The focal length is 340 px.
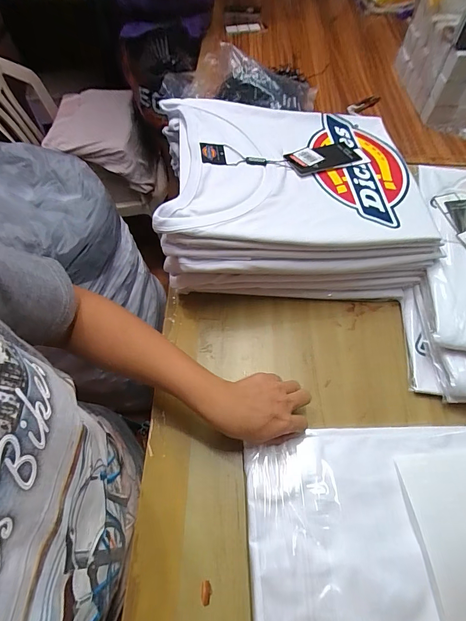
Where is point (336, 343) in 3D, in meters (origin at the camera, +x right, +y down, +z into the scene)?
(0.139, 0.044, 0.462)

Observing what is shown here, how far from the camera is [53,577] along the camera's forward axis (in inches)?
8.32

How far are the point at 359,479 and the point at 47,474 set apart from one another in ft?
1.004

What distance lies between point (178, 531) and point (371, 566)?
0.190m

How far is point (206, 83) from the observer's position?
2.433ft

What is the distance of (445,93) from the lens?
0.691m

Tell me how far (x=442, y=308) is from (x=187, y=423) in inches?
13.58

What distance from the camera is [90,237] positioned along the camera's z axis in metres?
0.703

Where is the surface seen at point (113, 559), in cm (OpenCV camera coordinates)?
(-9.7, 20.2, 27.8)

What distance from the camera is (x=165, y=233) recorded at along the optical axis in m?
0.384

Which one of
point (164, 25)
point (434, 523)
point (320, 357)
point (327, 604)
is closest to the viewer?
point (327, 604)

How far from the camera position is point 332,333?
18.51 inches

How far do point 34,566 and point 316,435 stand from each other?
287mm

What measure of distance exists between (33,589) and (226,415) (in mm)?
192

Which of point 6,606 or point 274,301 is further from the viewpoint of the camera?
point 274,301

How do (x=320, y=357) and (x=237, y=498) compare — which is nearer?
(x=237, y=498)

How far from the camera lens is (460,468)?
37.8cm

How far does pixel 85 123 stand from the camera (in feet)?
3.664

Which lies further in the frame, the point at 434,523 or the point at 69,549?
the point at 434,523

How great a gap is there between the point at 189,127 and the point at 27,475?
1.431 feet

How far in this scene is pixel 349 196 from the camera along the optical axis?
1.521 ft

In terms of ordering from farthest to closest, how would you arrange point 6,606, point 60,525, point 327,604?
point 327,604 > point 60,525 > point 6,606

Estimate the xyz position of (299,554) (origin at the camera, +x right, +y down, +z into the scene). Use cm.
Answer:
(6.4, 23.3, 32.8)
